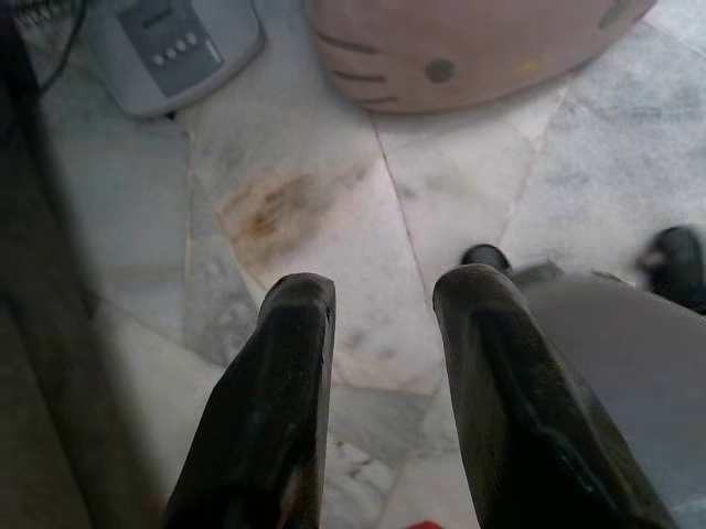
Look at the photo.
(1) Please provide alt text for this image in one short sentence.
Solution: A robotic gripper points toward a stained stone floor with a pink object and a grey device nearby.
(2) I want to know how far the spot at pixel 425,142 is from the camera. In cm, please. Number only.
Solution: 61.9
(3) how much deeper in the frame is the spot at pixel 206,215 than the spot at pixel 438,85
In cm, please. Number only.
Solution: 14.8
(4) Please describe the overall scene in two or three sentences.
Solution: Two dark gripper fingers extend over a pale, marble-like tiled floor that bears a brownish stain. A pink object with dark whisker-like lines stands at the top, and a grey device with a row of small buttons lies at the upper left. A smooth grey object and some dark items are visible on the right.
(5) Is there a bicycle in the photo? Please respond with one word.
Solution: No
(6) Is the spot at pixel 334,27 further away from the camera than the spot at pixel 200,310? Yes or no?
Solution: No.
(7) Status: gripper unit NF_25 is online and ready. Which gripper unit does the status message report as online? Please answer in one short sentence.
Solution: The status message reports that gripper unit NF_25 is online.
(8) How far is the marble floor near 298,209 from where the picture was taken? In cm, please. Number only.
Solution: 64.4
